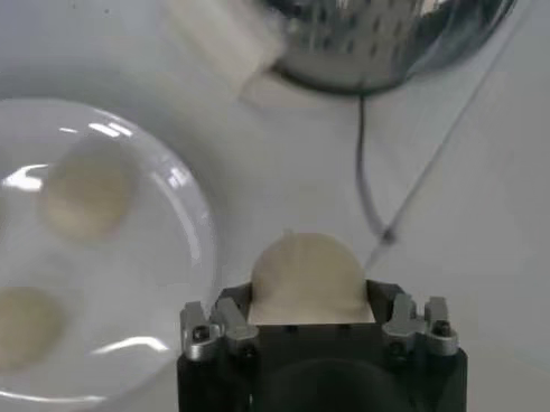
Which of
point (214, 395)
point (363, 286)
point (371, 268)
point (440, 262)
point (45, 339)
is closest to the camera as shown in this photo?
point (214, 395)

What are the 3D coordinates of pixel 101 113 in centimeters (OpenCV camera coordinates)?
(-16.7, -8.9, 36.9)

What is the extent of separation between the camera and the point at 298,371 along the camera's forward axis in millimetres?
136

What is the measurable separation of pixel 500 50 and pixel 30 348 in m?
0.67

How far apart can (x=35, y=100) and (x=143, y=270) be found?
19.1 cm

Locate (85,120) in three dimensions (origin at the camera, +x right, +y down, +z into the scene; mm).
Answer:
(-181, -82, 369)

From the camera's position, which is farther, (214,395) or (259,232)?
(259,232)

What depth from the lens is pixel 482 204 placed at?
0.45 metres

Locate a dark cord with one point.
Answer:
(361, 168)

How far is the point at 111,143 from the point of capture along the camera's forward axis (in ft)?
1.25

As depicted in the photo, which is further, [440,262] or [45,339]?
[440,262]

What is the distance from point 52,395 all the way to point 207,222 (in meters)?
0.23

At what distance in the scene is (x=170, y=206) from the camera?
407 mm

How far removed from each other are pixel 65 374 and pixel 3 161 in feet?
0.71

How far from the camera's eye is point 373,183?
0.49m

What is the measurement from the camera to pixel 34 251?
37.8 cm

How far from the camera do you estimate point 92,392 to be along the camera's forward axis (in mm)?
386

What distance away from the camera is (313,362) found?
0.461ft
